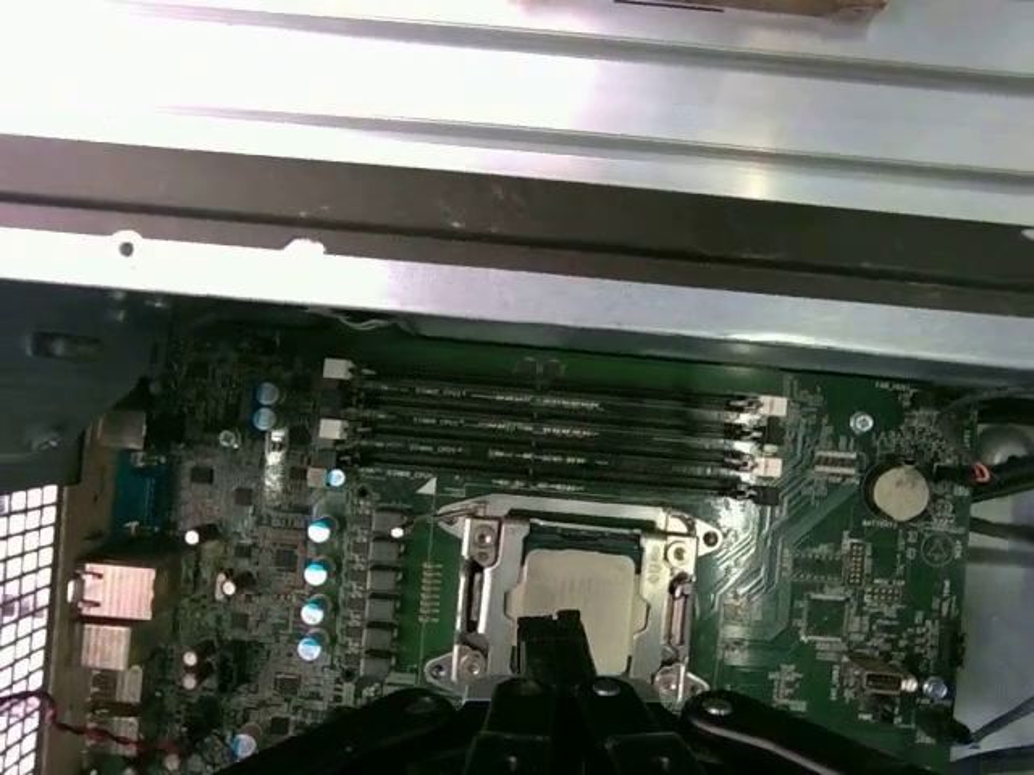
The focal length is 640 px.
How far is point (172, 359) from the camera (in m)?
0.230
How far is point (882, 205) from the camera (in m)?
0.262
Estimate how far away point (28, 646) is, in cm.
18.5
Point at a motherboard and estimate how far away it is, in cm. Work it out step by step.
Position in the image: (349, 504)
Opposite edges: (112, 549), (965, 549)
Size in the image = 965 − 112 = 853 px
Real size ≈ 30.0 cm
Distance from the camera = focal length × real size ÷ size in the image = 640 × 30.0 ÷ 853 = 22.5 cm
